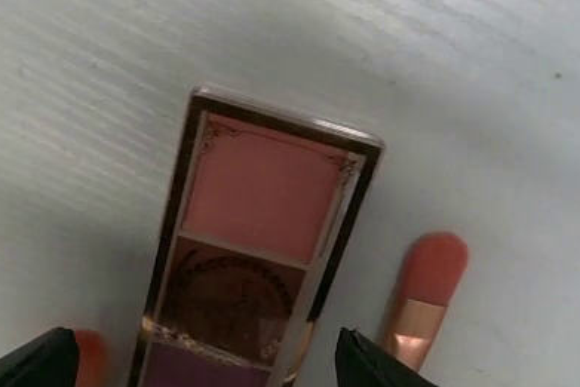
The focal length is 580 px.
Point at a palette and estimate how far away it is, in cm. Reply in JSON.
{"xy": [270, 183], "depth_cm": 14.1}
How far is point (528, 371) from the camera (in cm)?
16.5
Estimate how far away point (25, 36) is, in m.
0.136
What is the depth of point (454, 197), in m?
0.145
